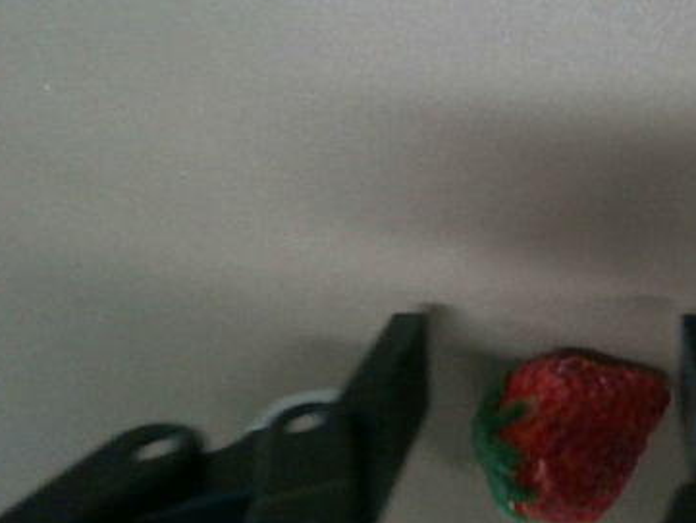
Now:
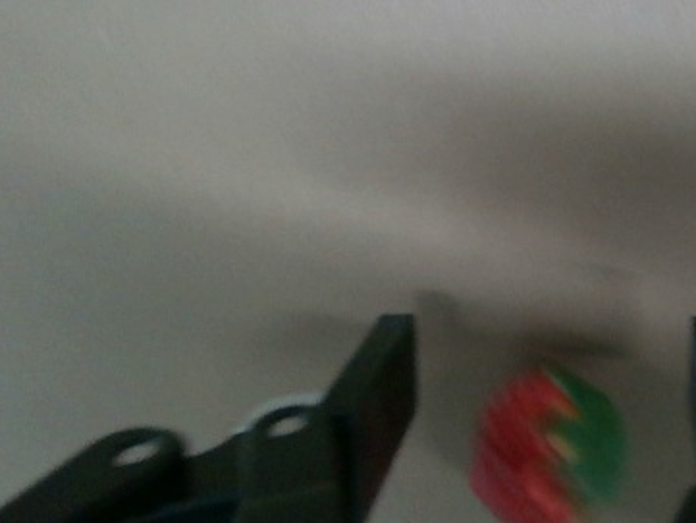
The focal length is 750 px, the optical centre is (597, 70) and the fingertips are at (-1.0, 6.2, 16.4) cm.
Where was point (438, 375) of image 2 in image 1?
[451, 389]
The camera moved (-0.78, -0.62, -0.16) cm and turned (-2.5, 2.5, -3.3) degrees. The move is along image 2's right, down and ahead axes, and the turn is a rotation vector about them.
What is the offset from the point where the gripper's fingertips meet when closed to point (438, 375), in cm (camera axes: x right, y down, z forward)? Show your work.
In image 1: (451, 389)
Lens distortion: small
Corrected for the turn = (451, 389) rotated by (2.5, -2.5, 3.3) degrees = (402, 344)
Shift in x = 402 - 438 = -36 px
Pixels from centre = 402 - 597 = -195 px
Depth = (focal length * move right - pixels from centre * move ahead) / shift = (750 * (-0.78) - (-195) * (-0.16)) / (-36) = (-585 - 31.2) / (-36) = -616.2 / (-36) = 17.1 cm
Right of the camera = (x - centre x) * depth / focal length = (438 - 597) * 17.1 / 750 = -3.6 cm
Down from the camera = (y - centre y) * depth / focal length = (375 - 70) * 17.1 / 750 = 7.0 cm
Offset = (right, down, depth) - fingertips = (-3.6, 7.0, 17.1) - (-1.0, 6.2, 16.4) = (-2.6, 0.8, 0.7) cm
Between the fingers? maybe
